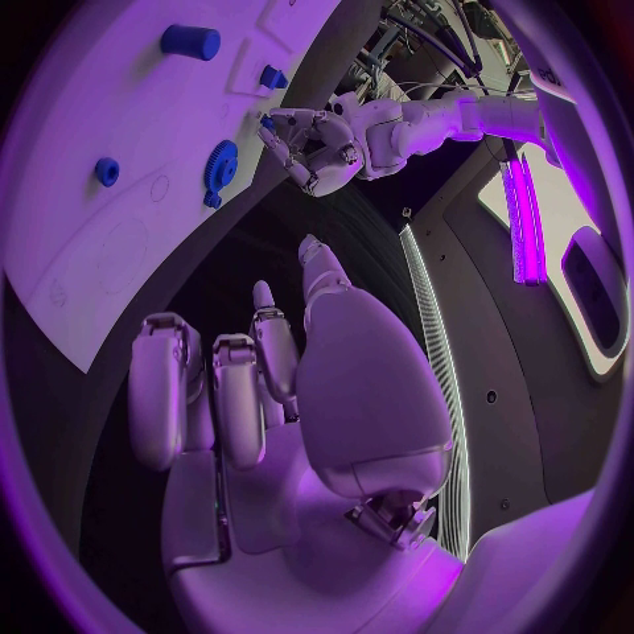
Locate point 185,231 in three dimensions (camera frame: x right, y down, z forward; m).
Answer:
(-0.177, -0.094, 0.199)

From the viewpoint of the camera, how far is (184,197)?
16.1 cm

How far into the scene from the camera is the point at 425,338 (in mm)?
1840

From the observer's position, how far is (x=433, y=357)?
5.468 ft

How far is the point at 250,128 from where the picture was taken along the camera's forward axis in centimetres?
20.4

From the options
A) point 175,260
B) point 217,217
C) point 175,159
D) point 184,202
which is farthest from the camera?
point 217,217

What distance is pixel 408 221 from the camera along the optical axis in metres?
2.72

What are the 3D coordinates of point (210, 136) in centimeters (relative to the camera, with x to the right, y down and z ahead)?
(-11.5, -16.3, 14.2)

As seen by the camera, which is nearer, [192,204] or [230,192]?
[192,204]

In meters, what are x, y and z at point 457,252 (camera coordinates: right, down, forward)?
(1.839, -0.639, 1.745)

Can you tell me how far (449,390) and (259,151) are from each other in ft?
6.63

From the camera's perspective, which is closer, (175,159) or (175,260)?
(175,159)

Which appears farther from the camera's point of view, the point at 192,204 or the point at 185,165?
the point at 192,204

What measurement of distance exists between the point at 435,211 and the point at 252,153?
10.069 feet

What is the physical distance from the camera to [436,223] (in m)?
2.17

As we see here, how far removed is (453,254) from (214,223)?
8.348ft

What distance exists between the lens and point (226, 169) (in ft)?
0.61

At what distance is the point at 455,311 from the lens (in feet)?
5.29

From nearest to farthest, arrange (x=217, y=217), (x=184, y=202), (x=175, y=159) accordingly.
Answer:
(x=175, y=159) → (x=184, y=202) → (x=217, y=217)

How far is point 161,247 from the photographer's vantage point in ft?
0.54

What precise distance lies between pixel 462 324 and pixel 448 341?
0.22 m

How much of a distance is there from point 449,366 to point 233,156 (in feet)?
6.84

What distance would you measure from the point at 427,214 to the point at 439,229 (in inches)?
16.80
